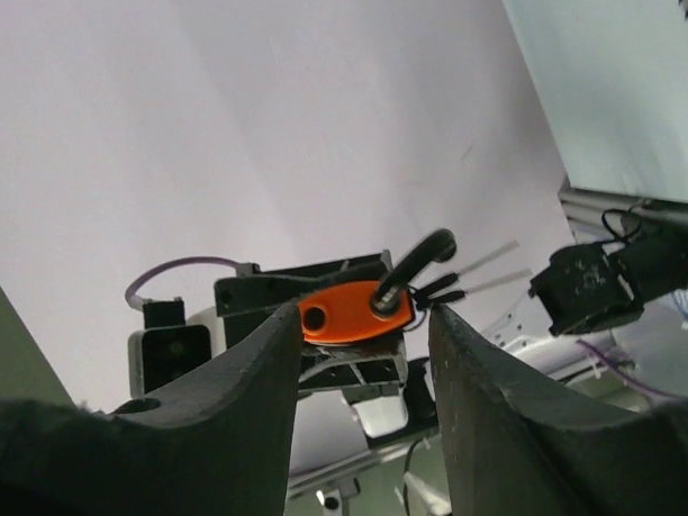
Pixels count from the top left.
How far does the camera sit from pixel (327, 418)? Roughly is fine. Spell it out. -> eight hundred sixty-seven millimetres
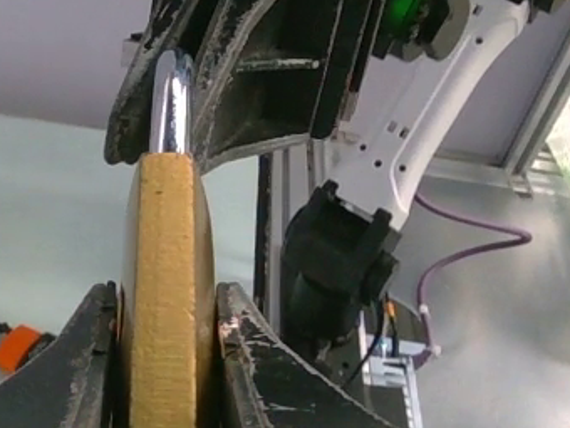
How far does the camera sit from pixel (383, 163)? Roughly is fine. Spell it out. -> five hundred fifty-four millimetres
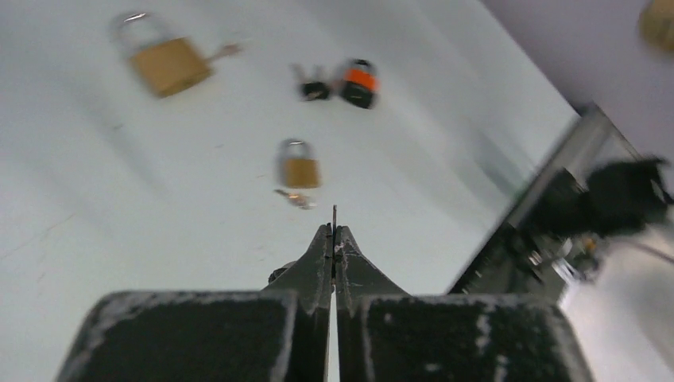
How far does the camera sit from pixel (414, 192)? Roughly is fine. Spell it out. -> four hundred thirty-nine millimetres
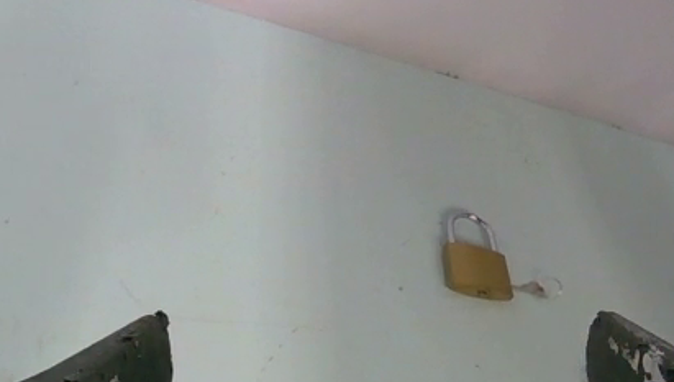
How far does the camera sit from pixel (56, 156)? Roughly is fine. Spell it out. -> five hundred ninety-six millimetres
